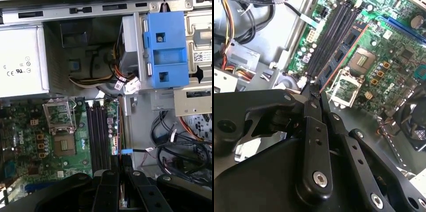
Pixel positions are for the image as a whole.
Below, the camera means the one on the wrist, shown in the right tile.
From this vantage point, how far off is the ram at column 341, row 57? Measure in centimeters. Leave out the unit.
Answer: 15.0
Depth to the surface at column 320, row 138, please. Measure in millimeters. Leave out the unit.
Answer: 88
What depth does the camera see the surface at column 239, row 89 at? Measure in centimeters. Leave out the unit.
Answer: 22.6
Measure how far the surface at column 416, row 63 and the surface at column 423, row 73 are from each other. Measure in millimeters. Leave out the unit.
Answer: 23
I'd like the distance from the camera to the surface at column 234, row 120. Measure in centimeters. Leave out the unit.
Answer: 7.2
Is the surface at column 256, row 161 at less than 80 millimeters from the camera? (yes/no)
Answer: Yes.
